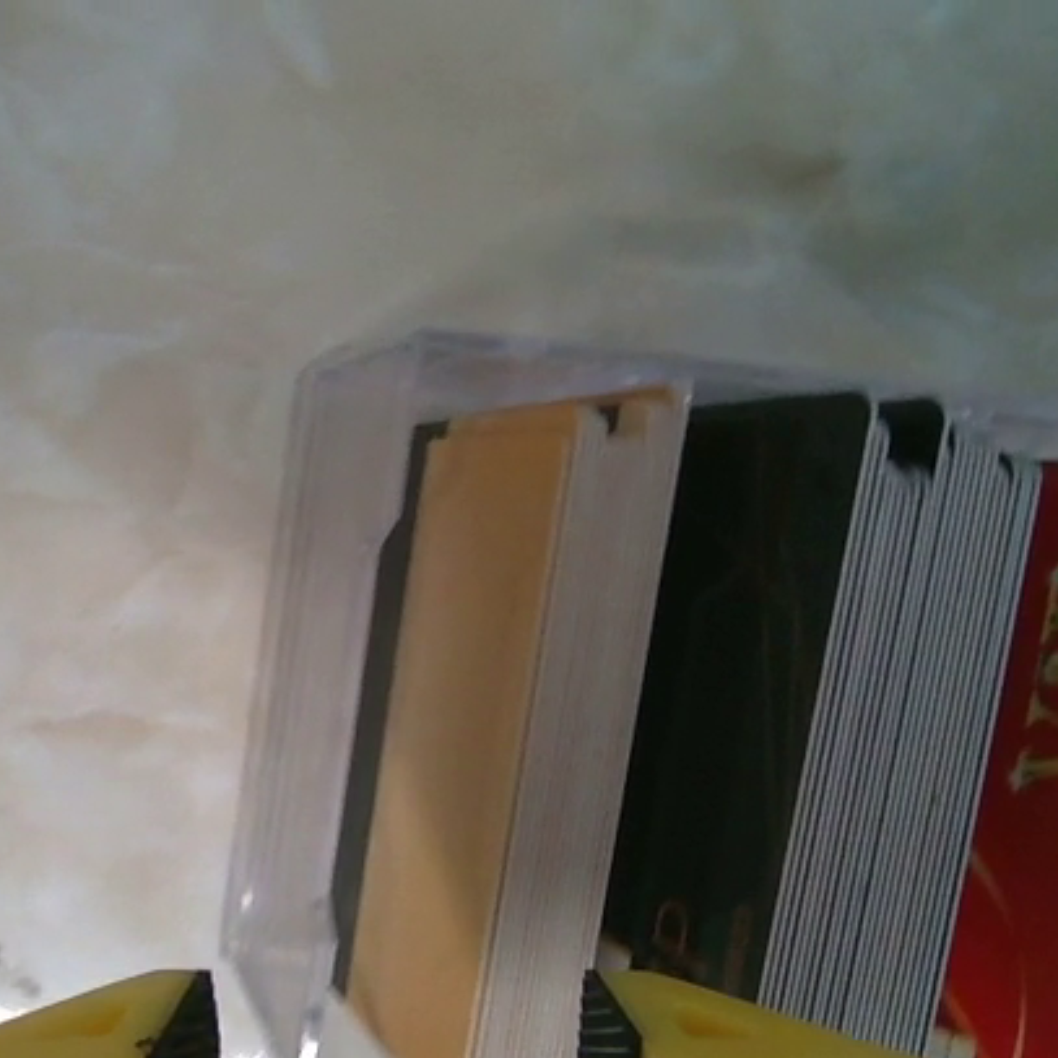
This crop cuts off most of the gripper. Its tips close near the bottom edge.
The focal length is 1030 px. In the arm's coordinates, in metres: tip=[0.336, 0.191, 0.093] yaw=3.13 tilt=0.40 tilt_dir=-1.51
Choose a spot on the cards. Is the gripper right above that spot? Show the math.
Cards: at (513, 755)
Where the gripper would land: (409, 889)
Offset right in the image ≈ 0.013 m
Offset up in the image ≈ 0.019 m
Image right, in the arm's axes = (cos(yaw), sin(yaw)) = (cos(3.13), sin(3.13)) = (-1.000, 0.012)
Image up, in the arm's axes = (-sin(yaw), cos(yaw)) = (-0.012, -1.000)
Move = offset right * image right + offset up * image up = 0.013 * (-1.000, 0.012) + 0.019 * (-0.012, -1.000) = (-0.013, -0.019) m
Target = tip + move = (0.336, 0.191) + (-0.013, -0.019) = (0.323, 0.172) m
Distance to move = sqrt((-0.013)^2 + (-0.019)^2) = 0.023 m
Lined up (within 0.02 m)? 0.023 >= 0.02, so no
